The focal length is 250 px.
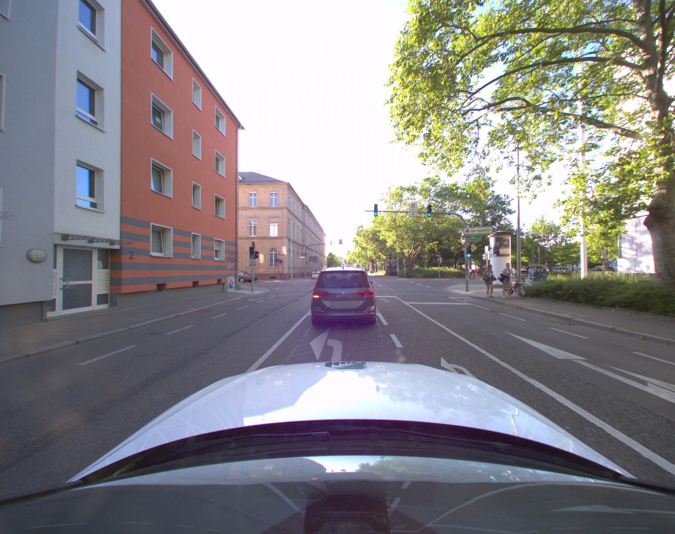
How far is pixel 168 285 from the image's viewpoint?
38.0 feet

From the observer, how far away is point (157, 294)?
1125cm

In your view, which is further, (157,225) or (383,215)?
(383,215)

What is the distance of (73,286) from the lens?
8137 millimetres

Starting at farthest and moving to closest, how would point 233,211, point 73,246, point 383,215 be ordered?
point 383,215, point 233,211, point 73,246

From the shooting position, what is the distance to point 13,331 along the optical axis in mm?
6079

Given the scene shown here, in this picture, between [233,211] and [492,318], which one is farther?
[233,211]

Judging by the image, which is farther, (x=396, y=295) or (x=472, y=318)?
(x=396, y=295)

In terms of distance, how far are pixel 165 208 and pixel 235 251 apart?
7.19m

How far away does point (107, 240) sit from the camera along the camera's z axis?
26.8ft

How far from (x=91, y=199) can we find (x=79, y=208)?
0.78 meters

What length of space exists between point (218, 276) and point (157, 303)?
5.24m

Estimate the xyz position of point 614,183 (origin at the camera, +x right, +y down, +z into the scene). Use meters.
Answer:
(10.01, -2.97, 9.29)

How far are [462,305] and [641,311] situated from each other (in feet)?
16.6

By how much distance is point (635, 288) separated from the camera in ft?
26.9

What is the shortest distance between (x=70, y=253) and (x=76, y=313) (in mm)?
1898

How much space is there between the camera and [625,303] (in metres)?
8.25

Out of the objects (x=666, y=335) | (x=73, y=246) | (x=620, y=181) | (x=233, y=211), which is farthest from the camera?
(x=233, y=211)

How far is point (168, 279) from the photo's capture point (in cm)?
1157

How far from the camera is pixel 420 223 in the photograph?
119 feet

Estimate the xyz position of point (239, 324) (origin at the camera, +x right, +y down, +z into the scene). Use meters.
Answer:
(-3.00, 1.68, 7.34)

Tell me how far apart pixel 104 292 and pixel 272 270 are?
87.3 feet

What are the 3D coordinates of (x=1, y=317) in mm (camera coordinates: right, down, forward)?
(-8273, 1255, 6133)
